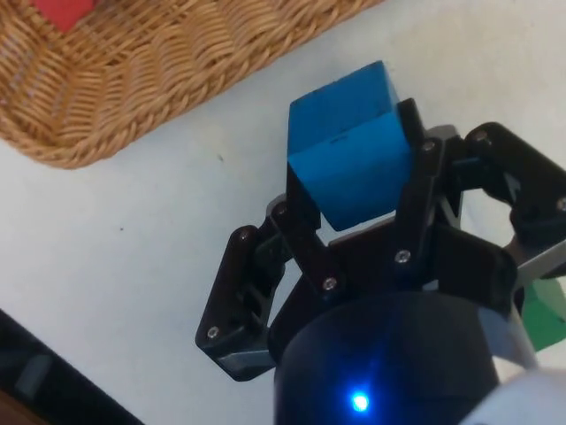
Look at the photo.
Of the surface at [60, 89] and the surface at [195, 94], the surface at [60, 89] is lower.
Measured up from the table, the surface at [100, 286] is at 0 inches.
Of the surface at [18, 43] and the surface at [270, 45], the surface at [18, 43] is lower.
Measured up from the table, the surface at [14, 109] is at 2 inches.
